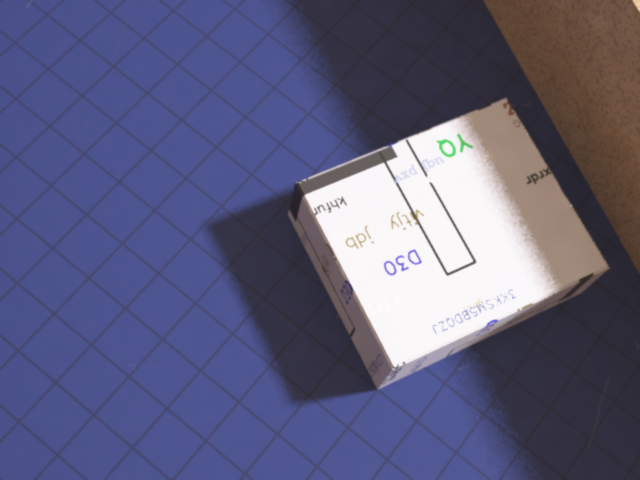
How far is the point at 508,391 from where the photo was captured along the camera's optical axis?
333 mm

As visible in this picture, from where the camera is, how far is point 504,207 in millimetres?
327

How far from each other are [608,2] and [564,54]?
3.6 centimetres

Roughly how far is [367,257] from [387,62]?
0.093m

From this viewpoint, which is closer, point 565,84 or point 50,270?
point 50,270

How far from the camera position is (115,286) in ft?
1.083

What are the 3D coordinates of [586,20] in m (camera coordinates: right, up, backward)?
(0.087, 0.072, -0.330)

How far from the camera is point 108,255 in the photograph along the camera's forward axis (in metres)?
0.334

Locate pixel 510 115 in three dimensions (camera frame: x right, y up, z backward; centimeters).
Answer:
(6.4, 4.2, -34.0)

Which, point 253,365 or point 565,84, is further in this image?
point 565,84

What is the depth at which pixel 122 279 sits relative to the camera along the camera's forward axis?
1.087 feet

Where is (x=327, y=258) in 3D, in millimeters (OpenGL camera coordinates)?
(2, -6, -321)

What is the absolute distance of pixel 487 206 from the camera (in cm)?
32.6

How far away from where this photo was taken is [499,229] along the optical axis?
0.324 m

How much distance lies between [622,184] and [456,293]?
77 millimetres

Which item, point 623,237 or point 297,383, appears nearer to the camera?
point 297,383

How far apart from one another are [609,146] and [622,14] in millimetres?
50

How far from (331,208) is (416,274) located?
0.034 m

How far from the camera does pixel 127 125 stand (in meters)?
0.352

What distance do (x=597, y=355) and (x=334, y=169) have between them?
0.110 meters

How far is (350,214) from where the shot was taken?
1.047ft
